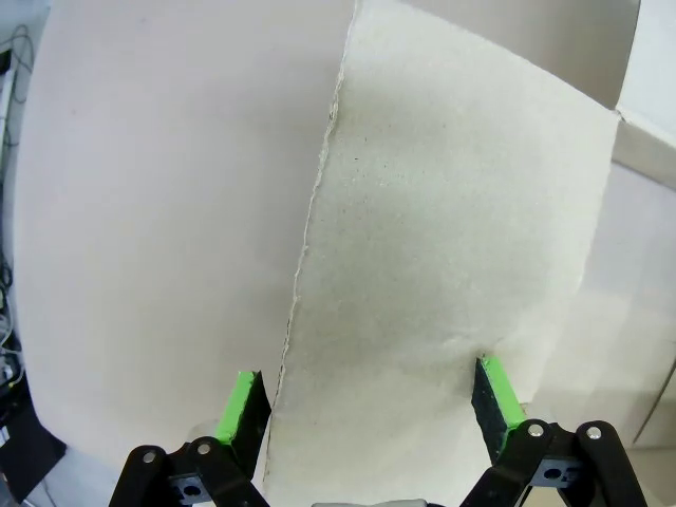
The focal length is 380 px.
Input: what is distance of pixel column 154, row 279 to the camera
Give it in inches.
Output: 11.0 inches
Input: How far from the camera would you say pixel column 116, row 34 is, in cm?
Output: 23.8 centimetres
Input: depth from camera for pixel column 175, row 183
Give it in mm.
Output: 262 millimetres
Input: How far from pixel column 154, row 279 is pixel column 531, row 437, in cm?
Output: 27.9 centimetres
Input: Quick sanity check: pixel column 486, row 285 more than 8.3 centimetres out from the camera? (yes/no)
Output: Yes
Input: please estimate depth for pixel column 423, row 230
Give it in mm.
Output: 120 millimetres
